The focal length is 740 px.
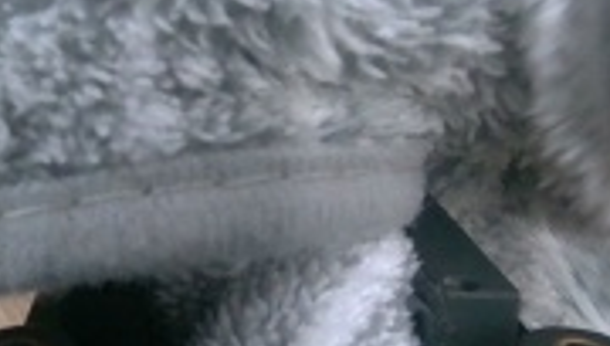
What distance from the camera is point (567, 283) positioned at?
132mm

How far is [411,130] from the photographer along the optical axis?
79 mm

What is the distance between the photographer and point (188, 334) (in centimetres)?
7.8

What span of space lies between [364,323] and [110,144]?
3.1 cm

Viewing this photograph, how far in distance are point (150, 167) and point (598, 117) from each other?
53mm

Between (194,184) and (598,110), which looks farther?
(598,110)

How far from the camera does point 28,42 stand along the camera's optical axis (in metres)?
0.065

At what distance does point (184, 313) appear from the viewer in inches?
3.11

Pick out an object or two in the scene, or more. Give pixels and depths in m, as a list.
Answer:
- cloth [150, 39]: 0.067 m

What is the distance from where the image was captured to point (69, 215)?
6.5 centimetres

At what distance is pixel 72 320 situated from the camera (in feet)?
0.247

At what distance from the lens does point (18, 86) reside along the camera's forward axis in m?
0.065

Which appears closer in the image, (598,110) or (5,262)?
(5,262)

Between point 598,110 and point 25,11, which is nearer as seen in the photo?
point 25,11

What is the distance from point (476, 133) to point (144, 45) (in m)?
0.042

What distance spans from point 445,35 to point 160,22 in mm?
29

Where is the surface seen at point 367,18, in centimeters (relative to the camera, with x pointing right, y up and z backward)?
(0.6, 1.5, -7.3)

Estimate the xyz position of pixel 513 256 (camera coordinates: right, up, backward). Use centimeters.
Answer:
(3.0, -1.2, -11.5)
